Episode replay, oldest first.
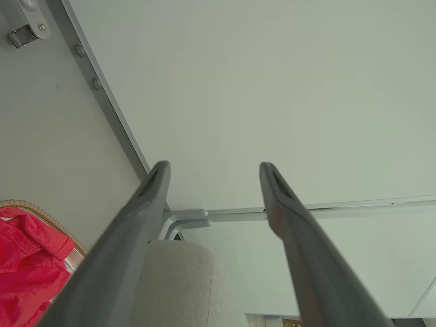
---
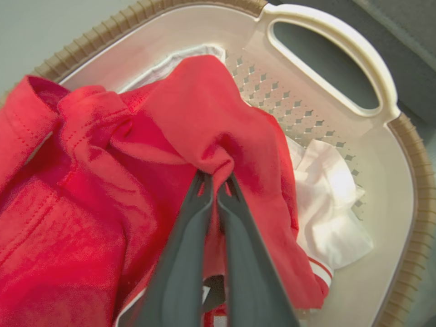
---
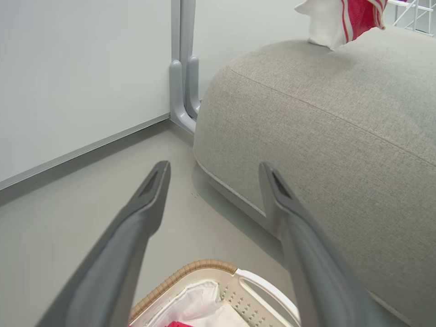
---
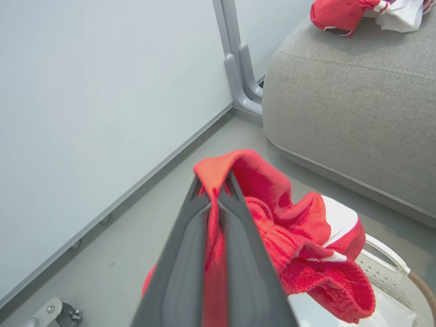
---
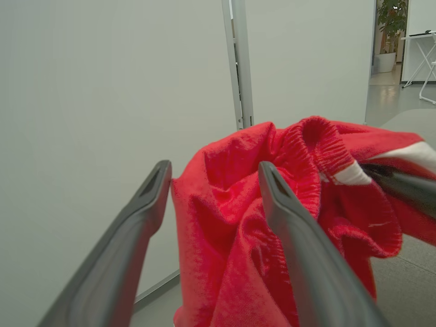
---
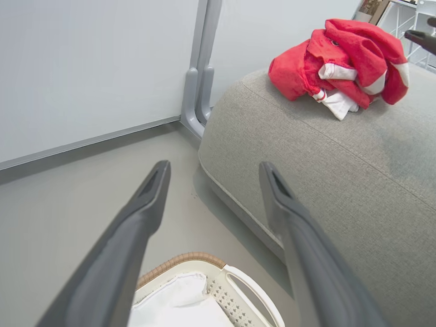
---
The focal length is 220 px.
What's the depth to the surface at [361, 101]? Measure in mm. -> I'd say 350mm.
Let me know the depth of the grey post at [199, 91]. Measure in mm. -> Approximately 752mm.
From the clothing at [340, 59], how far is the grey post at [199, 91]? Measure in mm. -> Approximately 497mm.
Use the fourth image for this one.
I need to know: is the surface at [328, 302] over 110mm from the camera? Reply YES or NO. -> YES.
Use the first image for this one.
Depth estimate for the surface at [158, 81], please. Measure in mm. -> Looks like 643mm.
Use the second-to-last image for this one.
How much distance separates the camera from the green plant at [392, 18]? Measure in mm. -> 3459mm from the camera.
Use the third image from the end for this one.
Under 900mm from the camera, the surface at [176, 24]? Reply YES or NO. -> YES.
